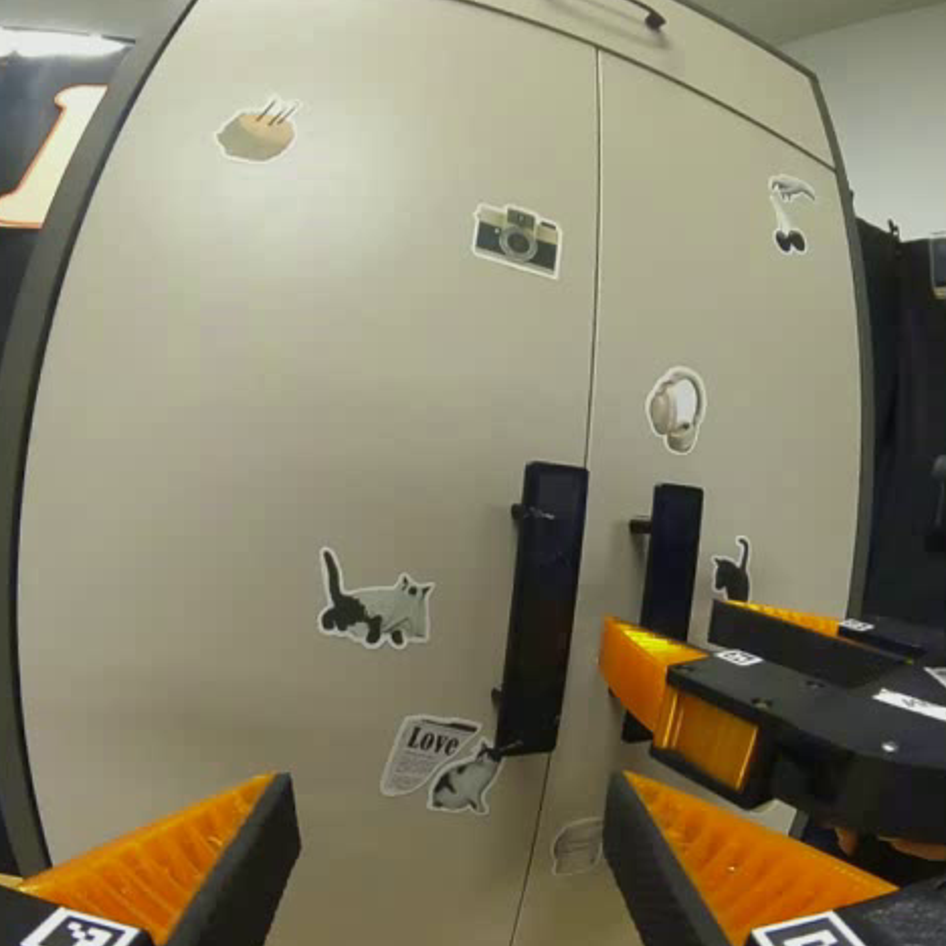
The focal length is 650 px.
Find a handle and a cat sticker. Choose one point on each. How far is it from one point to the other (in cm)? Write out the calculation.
Handle: pixel (552, 484), depth ≈ 26.6 cm
Cat sticker: pixel (372, 615), depth ≈ 27.1 cm
Offset in the image plane ≈ 9.9 cm
Depth offset = 27.1 - 26.6 = 0.5 cm
Distance = √(offset in the image plane² + depth offset²) = √(9.9² + 0.5²) = 9.9 cm
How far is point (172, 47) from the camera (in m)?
0.226
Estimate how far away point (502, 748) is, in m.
0.260
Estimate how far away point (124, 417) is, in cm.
23.0
